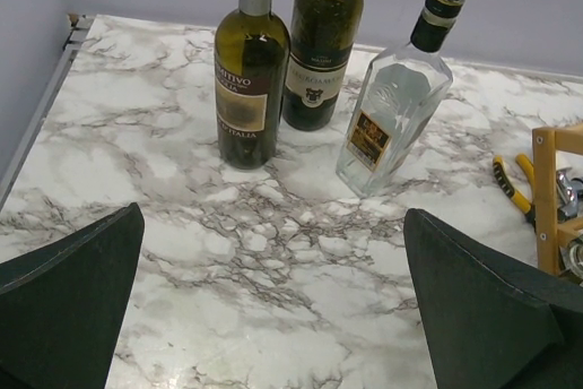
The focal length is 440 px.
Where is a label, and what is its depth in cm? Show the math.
Position in the image: (368, 143)
Edge pixels: (351, 132), (384, 150)
Span in pixels = √((384 - 351)² + (150 - 132)²) = 38 px
True span ≈ 4.3 cm
Distance from the camera = focal length · true span / span in pixels = 440 · 4.3 / 38 = 49.8 cm
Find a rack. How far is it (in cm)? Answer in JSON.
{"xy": [579, 139], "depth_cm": 40.9}
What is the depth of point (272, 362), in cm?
44.4
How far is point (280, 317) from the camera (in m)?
0.469
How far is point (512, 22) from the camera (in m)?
0.672
